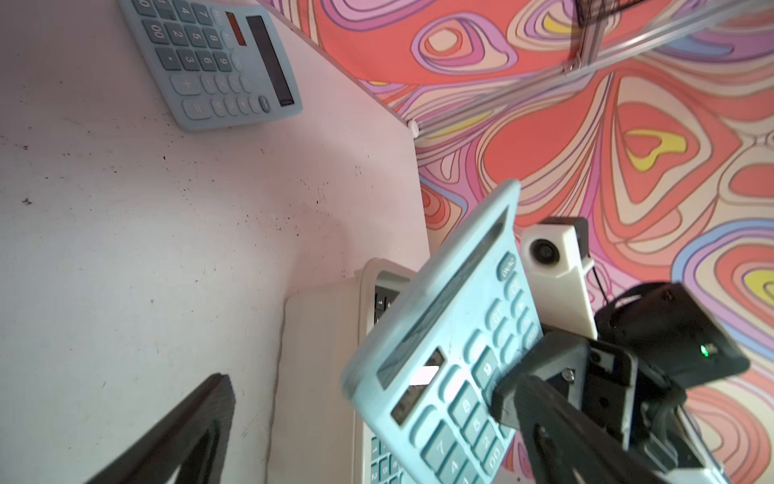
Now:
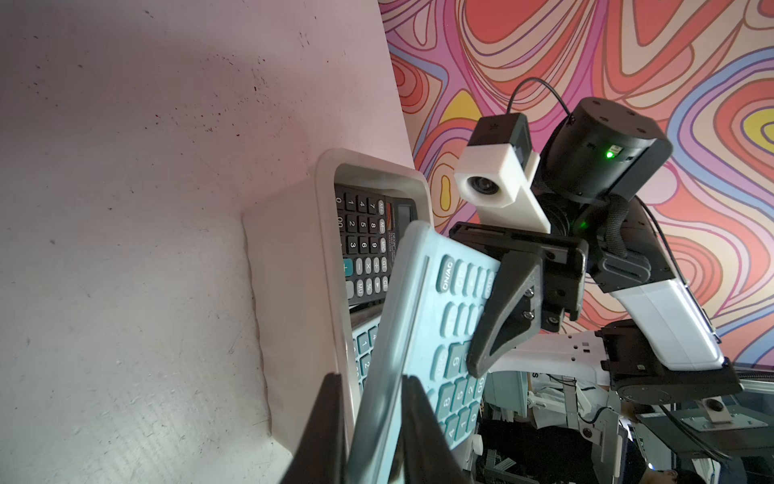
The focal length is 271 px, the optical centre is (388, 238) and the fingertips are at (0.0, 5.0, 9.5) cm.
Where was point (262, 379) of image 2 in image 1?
[264, 474]
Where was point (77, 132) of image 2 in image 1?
[196, 223]
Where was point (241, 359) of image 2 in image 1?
[250, 445]
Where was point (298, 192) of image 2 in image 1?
[343, 289]
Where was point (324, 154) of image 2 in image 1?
[370, 261]
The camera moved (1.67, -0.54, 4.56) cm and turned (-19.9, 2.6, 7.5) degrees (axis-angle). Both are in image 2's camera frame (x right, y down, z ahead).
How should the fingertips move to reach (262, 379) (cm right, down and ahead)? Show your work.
In image 1: (264, 474)
Lens distortion: small, but non-square pixels can throw off triangulation
Depth ≈ 29.3 cm
Right of the camera ≈ -13.7 cm
Down from the camera ≈ 14.3 cm
Offset = (right, down, depth) − fingertips = (-13.7, 14.3, 29.3) − (0.0, 5.0, 9.5) = (-13.7, 9.3, 19.8) cm
Between the fingers? no
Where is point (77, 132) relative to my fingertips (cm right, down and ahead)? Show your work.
In image 1: (196, 223)
Lens distortion: small
Without the rotation = (196, 223) rotated by (19.9, -2.6, -7.5) degrees = (156, 151)
Shift in x = 156 − 77 = 79 px
Pixels from centre = 156 − 388 = -232 px
Depth = (focal length × move right − pixels from centre × move ahead) / shift = (271 × 1.67 − (-232) × 4.56) / 79 = (452.57 − (-1057.92)) / 79 = 1510.49 / 79 = 19.1 cm
Right of the camera ≈ -22.0 cm
Down from the camera ≈ -7.0 cm
Offset = (right, down, depth) − fingertips = (-22.0, -7.0, 19.1) − (0.0, 5.0, 9.5) = (-22.0, -12.0, 9.6) cm
Between the fingers? no
